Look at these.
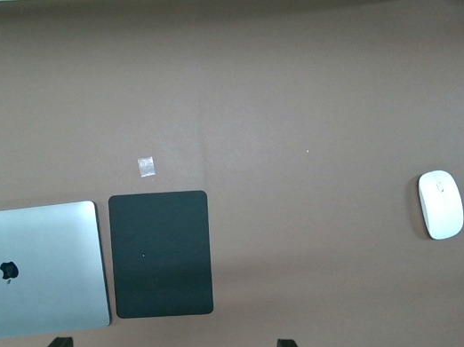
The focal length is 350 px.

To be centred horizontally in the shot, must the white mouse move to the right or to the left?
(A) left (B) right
A
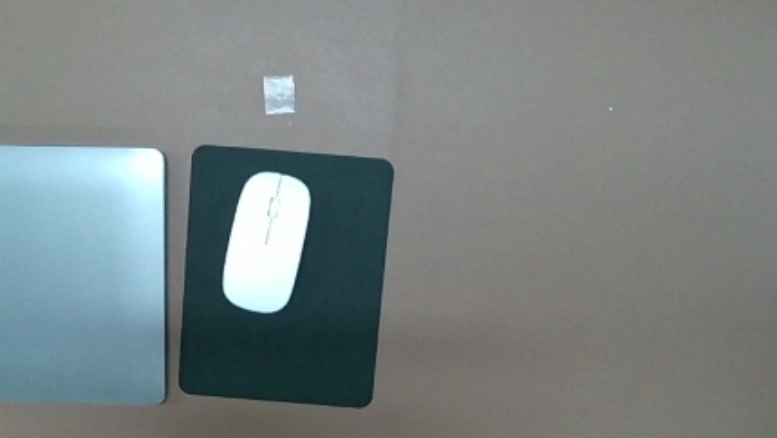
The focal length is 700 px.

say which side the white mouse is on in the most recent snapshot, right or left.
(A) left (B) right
A
